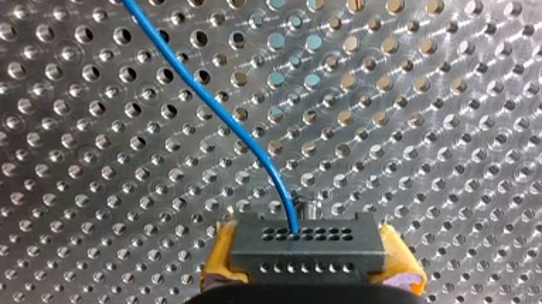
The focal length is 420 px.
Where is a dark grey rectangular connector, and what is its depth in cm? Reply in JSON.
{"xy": [334, 253], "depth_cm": 11.8}
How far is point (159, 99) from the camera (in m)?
0.240
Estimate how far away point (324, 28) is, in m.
0.223
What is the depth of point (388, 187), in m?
0.265
